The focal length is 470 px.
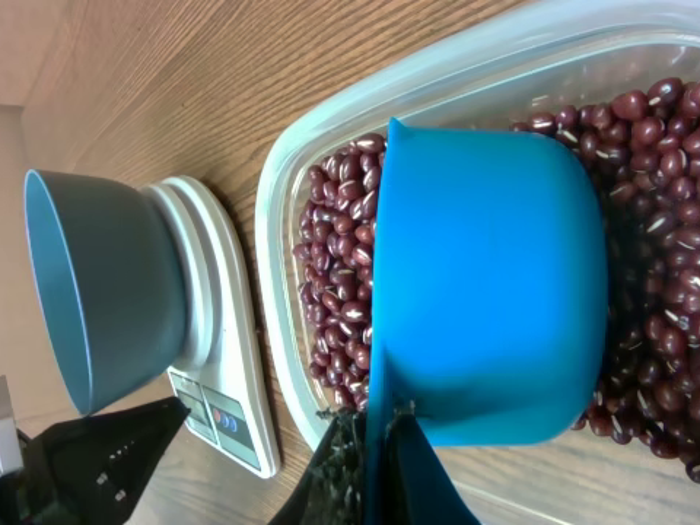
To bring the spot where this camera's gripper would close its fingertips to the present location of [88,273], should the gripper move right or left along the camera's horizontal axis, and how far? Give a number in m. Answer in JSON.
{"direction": "left", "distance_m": 0.150}

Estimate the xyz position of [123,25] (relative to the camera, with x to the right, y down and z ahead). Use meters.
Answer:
(-0.211, -0.222, 0.456)

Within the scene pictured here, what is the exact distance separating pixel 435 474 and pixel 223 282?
26.9cm

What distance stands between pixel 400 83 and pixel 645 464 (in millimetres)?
141

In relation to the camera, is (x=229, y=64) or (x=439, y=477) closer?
(x=439, y=477)

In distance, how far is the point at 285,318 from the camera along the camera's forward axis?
0.168m

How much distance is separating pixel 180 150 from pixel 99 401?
203 mm

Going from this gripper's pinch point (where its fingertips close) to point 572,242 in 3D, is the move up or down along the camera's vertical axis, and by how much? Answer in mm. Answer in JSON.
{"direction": "up", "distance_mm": 38}

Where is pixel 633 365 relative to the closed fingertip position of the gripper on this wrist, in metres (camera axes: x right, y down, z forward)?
(0.059, -0.010, 0.012)

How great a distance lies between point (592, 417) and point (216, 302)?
0.254 m

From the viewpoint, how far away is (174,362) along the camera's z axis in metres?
0.347

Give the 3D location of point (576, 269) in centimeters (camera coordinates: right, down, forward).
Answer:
(4.6, 0.1, 9.2)

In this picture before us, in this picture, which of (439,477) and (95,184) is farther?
(95,184)

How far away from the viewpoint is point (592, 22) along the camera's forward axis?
7.6cm

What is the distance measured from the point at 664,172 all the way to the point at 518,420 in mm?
61

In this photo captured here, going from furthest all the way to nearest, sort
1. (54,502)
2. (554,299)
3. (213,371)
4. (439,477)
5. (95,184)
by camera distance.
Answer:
(213,371) > (95,184) > (54,502) > (554,299) > (439,477)

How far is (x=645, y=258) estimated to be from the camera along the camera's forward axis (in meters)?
0.101

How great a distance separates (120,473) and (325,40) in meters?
0.293

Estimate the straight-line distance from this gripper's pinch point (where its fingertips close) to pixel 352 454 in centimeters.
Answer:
2.4

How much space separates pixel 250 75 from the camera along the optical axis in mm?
296

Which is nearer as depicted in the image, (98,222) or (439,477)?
(439,477)

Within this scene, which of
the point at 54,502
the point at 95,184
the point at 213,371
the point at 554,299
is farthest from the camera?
the point at 213,371

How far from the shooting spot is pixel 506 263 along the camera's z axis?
0.091m

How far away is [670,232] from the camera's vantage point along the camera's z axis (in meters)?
0.097

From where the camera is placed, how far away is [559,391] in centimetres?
9.2

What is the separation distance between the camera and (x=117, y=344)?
28.1 cm

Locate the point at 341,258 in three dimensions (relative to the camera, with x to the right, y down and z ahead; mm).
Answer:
(-2, -1, 140)
